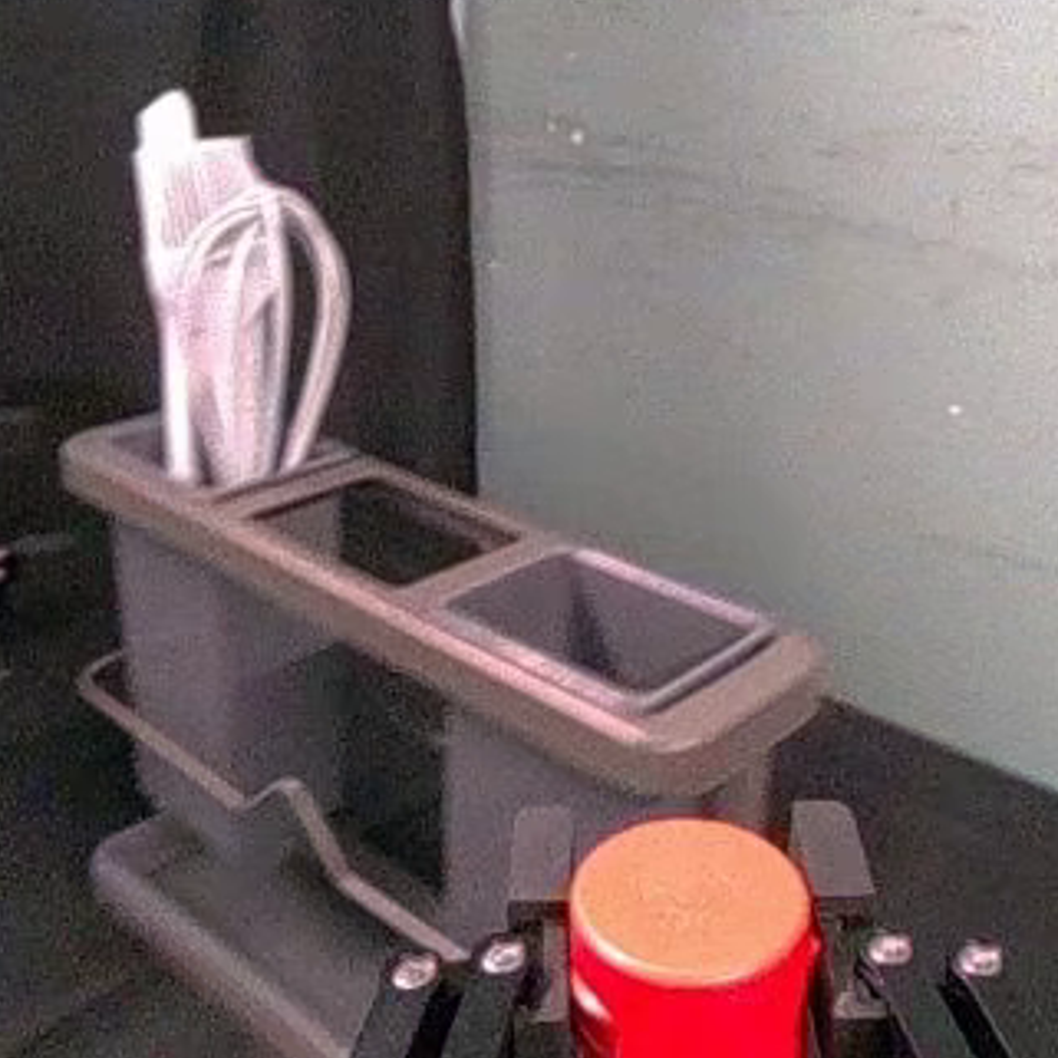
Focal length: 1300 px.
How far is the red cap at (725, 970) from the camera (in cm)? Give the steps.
True size ≈ 2.5 cm
Opposite edges: (568, 970), (815, 970)
Size in pixels = 815 - 568 = 247 px
Depth = focal length · true size / size in pixels = 1300 · 2.5 / 247 = 13.2 cm
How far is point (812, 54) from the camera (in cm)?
85.3
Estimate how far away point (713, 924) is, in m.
0.129
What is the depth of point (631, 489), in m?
1.044
